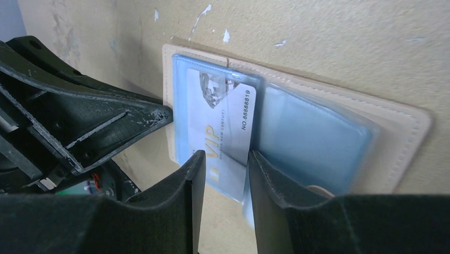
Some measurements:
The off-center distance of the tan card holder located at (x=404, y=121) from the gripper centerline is 74 mm to the right.
